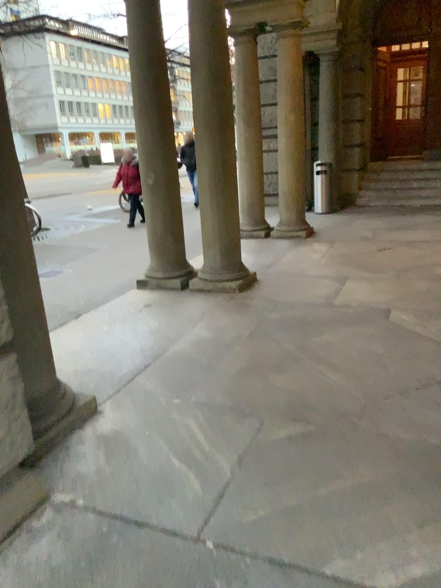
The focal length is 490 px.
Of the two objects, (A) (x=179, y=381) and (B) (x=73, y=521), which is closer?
(B) (x=73, y=521)

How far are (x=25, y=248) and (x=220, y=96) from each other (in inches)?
116

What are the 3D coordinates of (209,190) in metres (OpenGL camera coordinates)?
(-0.11, 0.98, -4.92)

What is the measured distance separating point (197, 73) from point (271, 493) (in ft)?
12.9

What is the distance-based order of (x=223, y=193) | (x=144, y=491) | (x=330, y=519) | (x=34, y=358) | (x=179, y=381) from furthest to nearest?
(x=223, y=193)
(x=179, y=381)
(x=34, y=358)
(x=144, y=491)
(x=330, y=519)

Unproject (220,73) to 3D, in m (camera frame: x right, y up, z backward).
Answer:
(0.01, 2.04, -4.64)

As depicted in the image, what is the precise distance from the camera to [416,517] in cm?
193

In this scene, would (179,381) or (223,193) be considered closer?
(179,381)

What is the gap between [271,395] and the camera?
9.62 ft

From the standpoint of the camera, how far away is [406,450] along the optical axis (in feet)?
7.66

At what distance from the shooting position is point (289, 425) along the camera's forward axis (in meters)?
2.60

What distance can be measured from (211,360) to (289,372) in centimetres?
59

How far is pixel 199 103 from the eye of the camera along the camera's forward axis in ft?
15.6

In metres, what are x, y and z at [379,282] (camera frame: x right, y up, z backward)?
(1.60, 0.05, -4.89)

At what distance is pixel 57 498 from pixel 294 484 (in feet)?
3.45

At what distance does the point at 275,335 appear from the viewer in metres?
3.85

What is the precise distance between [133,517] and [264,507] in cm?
55

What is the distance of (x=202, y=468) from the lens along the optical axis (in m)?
2.29

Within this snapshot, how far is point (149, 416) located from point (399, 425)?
136 centimetres

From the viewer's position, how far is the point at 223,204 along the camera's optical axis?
4902 mm

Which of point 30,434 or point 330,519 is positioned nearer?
point 330,519

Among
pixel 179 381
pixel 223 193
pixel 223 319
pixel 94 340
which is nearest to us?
pixel 179 381

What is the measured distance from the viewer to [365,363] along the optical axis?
3.25 m
